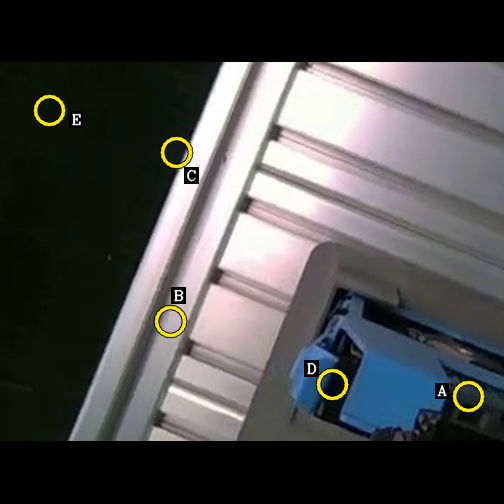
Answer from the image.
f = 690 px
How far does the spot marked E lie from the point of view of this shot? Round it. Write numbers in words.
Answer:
One hundred twenty centimetres.
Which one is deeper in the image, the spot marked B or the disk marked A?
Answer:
The spot marked B.
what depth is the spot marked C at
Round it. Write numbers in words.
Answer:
One hundred sixteen centimetres.
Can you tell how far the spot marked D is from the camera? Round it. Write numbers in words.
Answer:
Twenty centimetres.
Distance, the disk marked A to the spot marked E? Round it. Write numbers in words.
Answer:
One hundred twelve centimetres.
